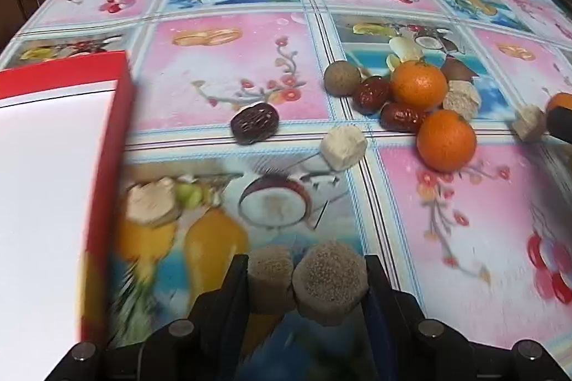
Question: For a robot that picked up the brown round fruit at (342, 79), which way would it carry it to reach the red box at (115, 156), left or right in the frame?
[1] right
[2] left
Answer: 2

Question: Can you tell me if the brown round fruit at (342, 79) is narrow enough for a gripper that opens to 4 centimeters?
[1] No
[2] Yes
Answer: 2

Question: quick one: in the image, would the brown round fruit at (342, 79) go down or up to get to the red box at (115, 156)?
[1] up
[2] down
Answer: 2

